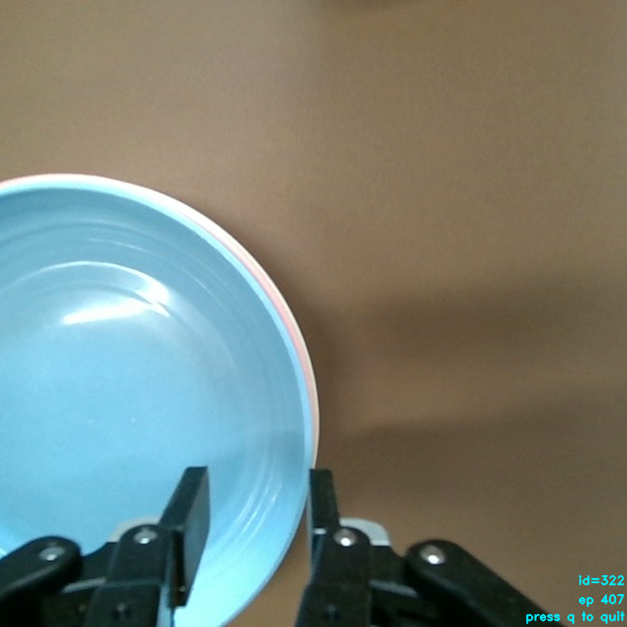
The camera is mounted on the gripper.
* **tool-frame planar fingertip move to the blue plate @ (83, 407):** left by 86mm, up by 9mm
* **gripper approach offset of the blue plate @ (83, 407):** 72mm
